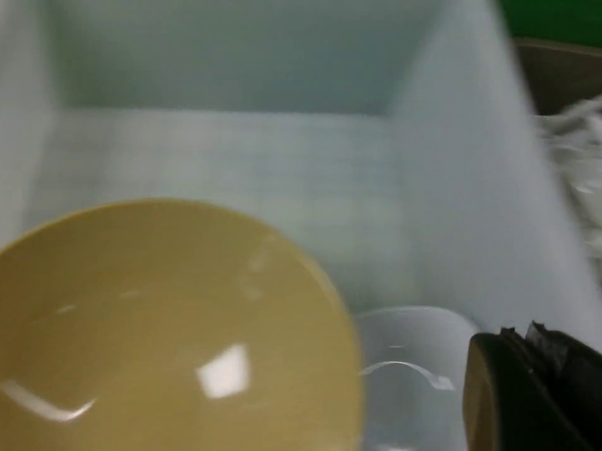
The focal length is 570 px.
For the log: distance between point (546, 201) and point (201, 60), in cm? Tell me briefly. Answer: ~33.9 centimetres
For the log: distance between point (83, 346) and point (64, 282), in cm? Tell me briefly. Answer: ~4.2 centimetres
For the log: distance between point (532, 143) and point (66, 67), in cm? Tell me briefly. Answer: ~40.2 centimetres
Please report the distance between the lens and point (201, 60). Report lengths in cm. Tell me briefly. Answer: About 54.4 centimetres from the camera.
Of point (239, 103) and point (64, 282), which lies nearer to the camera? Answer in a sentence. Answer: That's point (64, 282).
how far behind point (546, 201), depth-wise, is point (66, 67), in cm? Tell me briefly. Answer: 14.4 centimetres.
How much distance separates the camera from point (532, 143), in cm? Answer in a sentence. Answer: It's about 40.0 centimetres away.
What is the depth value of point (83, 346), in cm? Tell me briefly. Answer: Somewhere near 34.3 centimetres.
